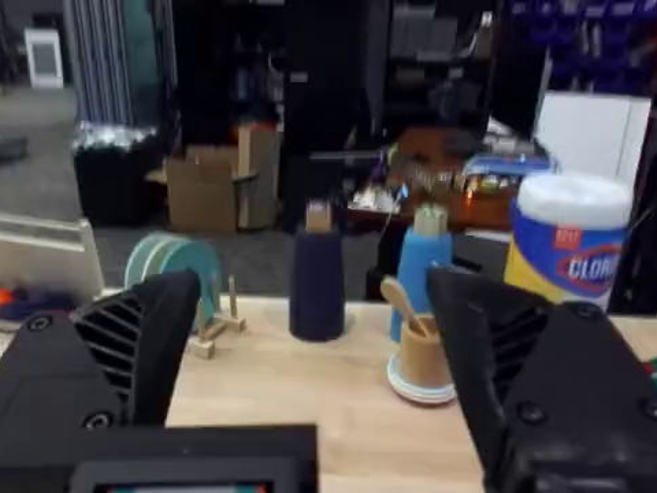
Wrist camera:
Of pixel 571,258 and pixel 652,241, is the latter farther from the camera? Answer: Yes
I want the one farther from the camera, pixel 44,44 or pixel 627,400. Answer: pixel 44,44
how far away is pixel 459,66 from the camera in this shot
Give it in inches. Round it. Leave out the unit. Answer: 150
